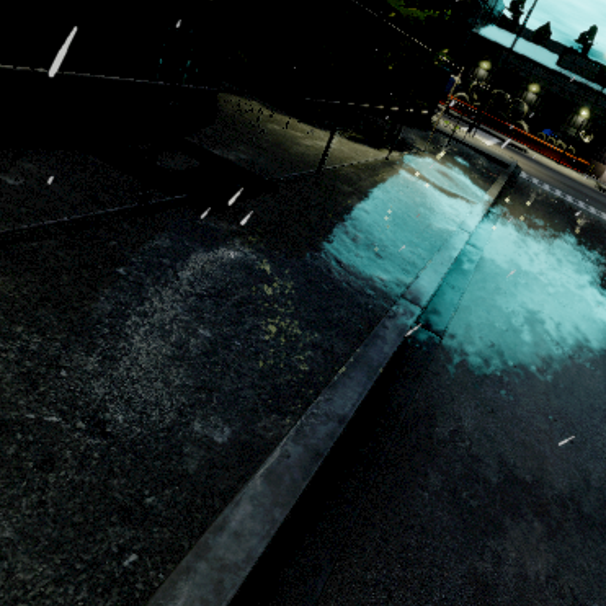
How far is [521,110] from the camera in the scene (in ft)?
184

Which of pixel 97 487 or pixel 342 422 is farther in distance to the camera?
pixel 342 422

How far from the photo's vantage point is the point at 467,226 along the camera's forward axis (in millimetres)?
11347

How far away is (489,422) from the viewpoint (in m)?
5.38

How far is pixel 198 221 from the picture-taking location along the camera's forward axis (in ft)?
22.2

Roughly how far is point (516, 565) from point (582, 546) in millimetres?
879

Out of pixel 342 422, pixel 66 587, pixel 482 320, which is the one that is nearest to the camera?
pixel 66 587

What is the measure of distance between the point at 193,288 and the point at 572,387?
519 cm

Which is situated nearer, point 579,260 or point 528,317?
point 528,317

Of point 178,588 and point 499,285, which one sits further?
point 499,285

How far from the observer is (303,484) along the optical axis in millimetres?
3413

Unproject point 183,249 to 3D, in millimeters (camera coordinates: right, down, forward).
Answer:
(-1315, -606, 6104)

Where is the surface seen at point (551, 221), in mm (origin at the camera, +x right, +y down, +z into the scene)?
(9170, -3008, 18389)

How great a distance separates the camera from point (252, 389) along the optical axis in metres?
4.82

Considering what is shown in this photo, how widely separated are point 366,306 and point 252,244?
1.74m

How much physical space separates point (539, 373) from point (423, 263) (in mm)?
3333

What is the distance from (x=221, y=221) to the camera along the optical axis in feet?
23.1

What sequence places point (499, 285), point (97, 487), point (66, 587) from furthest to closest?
point (499, 285), point (97, 487), point (66, 587)

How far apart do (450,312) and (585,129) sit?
57932 mm

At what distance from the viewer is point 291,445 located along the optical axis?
3.68 metres

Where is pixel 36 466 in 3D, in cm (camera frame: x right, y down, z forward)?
(-158, 99, 333)

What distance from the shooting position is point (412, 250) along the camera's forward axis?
9955mm

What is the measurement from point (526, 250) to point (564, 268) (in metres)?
1.08
